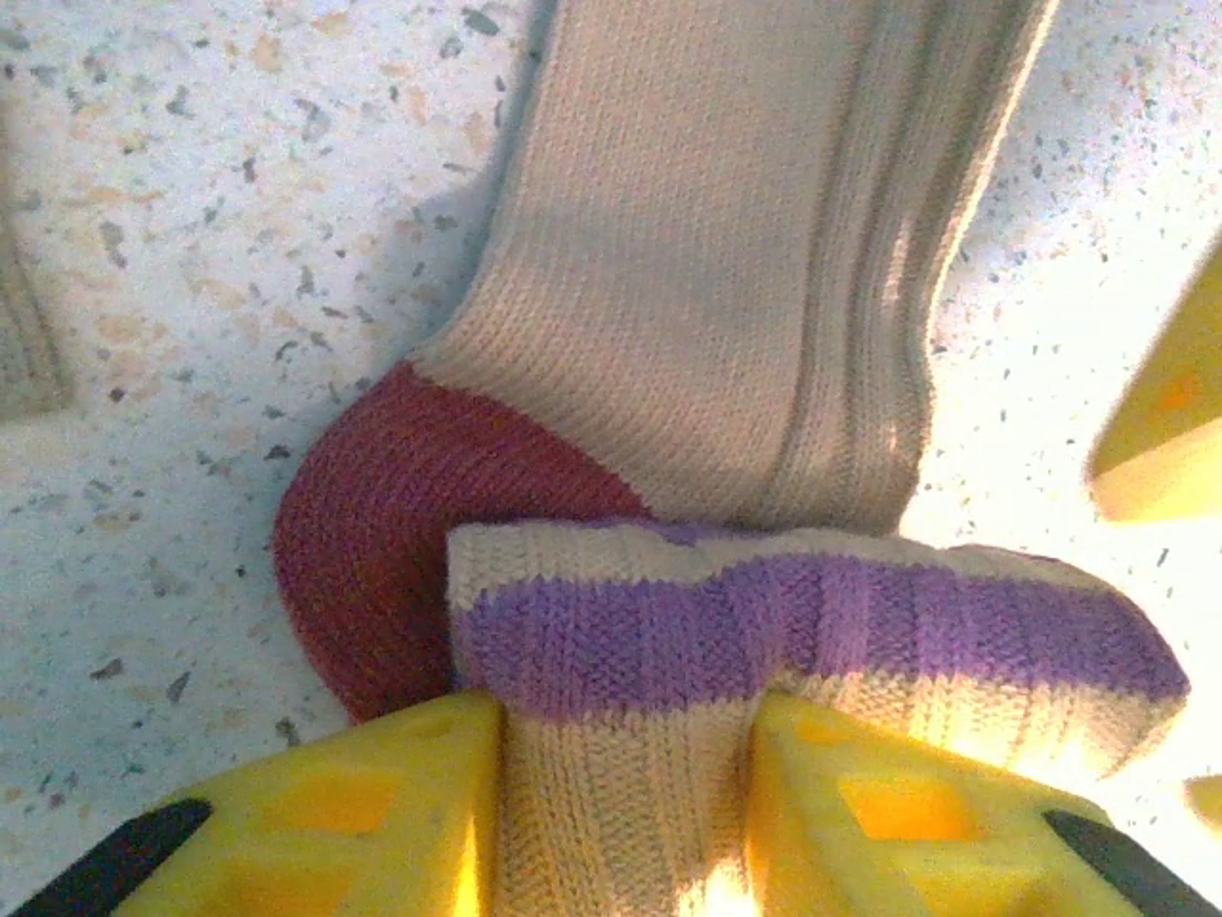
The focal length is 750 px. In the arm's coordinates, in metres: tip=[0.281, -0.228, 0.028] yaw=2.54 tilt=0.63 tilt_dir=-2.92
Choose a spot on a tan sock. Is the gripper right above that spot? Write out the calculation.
Tan sock: at (764, 287)
Going straight down, the gripper lands at: (620, 730)
Offset right in the image ≈ 0.027 m
Offset up in the image ≈ 0.059 m
Image right, in the arm's axes = (cos(yaw), sin(yaw)) = (cos(2.54), sin(2.54)) = (-0.824, 0.566)
Image up, in the arm's axes = (-sin(yaw), cos(yaw)) = (-0.566, -0.824)
Move = offset right × image right + offset up × image up = 0.027 × (-0.824, 0.566) + 0.059 × (-0.566, -0.824) = (-0.056, -0.033) m
Target = tip + move = (0.281, -0.228) + (-0.056, -0.033) = (0.225, -0.261) m
Length of the move = √((-0.056)² + (-0.033)²) = 0.065 m
Lined up (within 0.02 m)? 0.065 ≥ 0.02, so no
